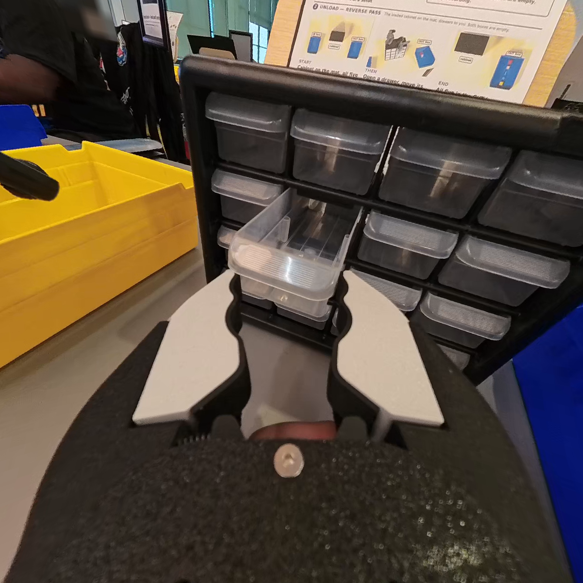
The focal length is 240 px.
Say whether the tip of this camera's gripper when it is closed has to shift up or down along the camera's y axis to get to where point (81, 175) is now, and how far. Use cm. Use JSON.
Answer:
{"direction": "up", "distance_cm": 16.2}

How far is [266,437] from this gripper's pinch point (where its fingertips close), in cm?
13.2

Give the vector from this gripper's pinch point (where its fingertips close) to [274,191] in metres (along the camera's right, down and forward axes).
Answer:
(-0.011, -0.063, 0.033)

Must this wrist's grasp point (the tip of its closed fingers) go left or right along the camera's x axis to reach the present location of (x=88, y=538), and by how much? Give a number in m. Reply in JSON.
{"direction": "left", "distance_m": 0.032}

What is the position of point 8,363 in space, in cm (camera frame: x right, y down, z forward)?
(-24.2, 6.1, 20.9)

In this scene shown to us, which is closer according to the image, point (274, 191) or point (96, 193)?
point (274, 191)

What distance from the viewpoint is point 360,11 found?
11.69 inches

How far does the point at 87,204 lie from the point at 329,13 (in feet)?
1.404

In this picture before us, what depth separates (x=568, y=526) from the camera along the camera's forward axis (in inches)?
6.52

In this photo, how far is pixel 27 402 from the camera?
0.190 m

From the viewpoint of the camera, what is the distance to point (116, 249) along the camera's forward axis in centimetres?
24.8

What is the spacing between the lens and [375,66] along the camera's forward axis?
30.1 cm

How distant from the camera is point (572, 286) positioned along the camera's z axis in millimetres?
137

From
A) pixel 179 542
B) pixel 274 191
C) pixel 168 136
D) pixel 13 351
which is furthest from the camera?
pixel 168 136

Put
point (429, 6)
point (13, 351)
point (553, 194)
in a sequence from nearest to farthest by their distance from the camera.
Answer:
point (553, 194) → point (13, 351) → point (429, 6)

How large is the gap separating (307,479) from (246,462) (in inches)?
0.49

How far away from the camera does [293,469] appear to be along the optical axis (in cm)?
5.1

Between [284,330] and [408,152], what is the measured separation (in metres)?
0.181

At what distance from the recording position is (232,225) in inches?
8.34

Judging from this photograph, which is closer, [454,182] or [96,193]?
[454,182]

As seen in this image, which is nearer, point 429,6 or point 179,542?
point 179,542

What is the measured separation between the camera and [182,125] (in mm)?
1234

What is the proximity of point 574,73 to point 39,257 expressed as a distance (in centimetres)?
734.9

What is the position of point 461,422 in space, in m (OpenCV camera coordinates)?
(0.042, 0.032, 0.060)

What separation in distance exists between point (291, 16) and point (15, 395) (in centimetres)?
50.3

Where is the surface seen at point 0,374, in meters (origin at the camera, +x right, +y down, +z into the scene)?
(-0.240, 0.069, 0.202)

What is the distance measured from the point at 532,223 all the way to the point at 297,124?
0.144 metres
